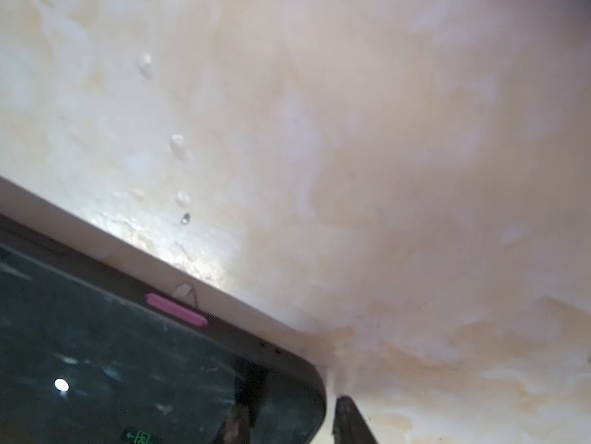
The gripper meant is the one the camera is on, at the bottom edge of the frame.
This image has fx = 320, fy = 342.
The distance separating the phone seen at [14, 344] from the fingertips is 79 millimeters.
